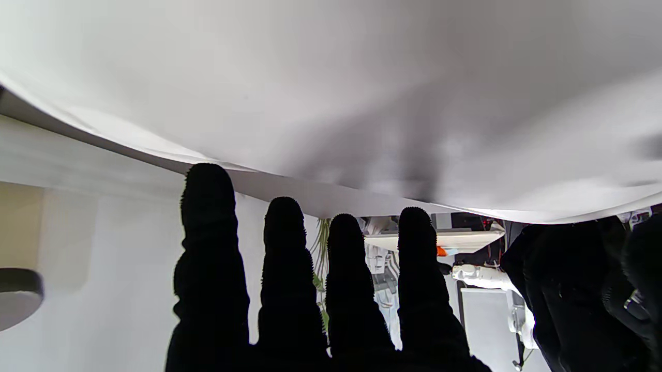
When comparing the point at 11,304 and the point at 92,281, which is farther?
the point at 92,281

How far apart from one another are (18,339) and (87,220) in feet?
0.464

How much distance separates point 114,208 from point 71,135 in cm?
11.9

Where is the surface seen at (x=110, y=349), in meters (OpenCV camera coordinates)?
(-0.296, 0.216, 0.363)

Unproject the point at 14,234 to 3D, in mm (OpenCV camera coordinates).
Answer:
(-352, 56, 300)

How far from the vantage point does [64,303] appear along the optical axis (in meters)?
0.329

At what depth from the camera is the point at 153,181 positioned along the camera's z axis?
467mm

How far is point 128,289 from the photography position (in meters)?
0.398

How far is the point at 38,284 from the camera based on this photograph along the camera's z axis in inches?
6.66

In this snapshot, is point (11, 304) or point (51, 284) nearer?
point (11, 304)

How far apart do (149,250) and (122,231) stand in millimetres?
51

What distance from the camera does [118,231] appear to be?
15.93 inches

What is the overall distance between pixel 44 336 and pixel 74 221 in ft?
0.430

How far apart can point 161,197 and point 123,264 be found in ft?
0.398

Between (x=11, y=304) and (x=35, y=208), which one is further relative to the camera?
(x=35, y=208)

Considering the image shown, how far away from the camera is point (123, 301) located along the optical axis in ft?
1.277

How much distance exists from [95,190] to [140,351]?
0.236 metres

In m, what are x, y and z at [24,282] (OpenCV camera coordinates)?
(-0.185, 0.058, 0.163)

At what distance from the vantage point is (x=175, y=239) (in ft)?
1.600

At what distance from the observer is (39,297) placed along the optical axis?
0.557 feet

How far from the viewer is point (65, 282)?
0.335 m
